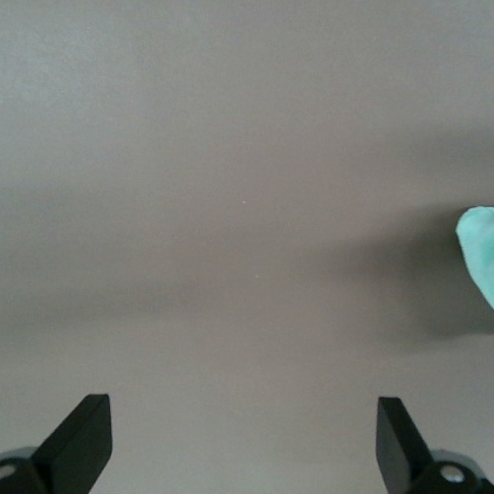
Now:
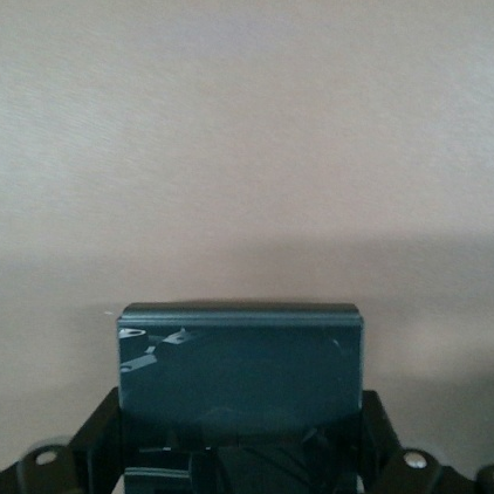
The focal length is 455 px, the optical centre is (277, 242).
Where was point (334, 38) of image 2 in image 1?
[331, 70]
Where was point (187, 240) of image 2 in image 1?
[274, 166]
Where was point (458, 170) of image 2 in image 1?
[391, 124]
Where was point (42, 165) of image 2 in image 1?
[210, 139]
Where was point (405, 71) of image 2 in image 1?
[364, 82]
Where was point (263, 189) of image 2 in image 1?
[305, 141]
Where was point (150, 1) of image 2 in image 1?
[249, 63]
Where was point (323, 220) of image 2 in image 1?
[332, 152]
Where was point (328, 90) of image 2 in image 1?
[330, 95]
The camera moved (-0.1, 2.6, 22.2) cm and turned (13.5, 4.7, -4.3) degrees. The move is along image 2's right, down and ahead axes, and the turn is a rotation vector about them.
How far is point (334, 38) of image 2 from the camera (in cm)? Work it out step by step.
Match in image 1: (331, 70)
Lens distortion: small
Corrected for the turn = (331, 70) rotated by (-13.5, -4.7, 4.3) degrees = (299, 188)
Parallax in y = 188 - 38 = 150 px
Pixels from centre = 188 - 242 = -54 px
Depth = (focal length * move down - pixels from centre * move ahead) / parallax = (455 * 2.6 - (-54) * 22.2) / 150 = (1183 - (-1198.8)) / 150 = 2381.8 / 150 = 15.9 cm
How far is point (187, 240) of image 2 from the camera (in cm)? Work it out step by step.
Match in image 1: (274, 166)
Lens distortion: small
Corrected for the turn = (274, 166) rotated by (-13.5, -4.7, 4.3) degrees = (238, 272)
Parallax in x = 238 - 187 = 51 px
Pixels from centre = 238 - 277 = -39 px
Depth = (focal length * move right - pixels from centre * move ahead) / parallax = (455 * (-0.1) - (-39) * 22.2) / 51 = (-45.5 - (-865.8)) / 51 = 820.3 / 51 = 16.1 cm
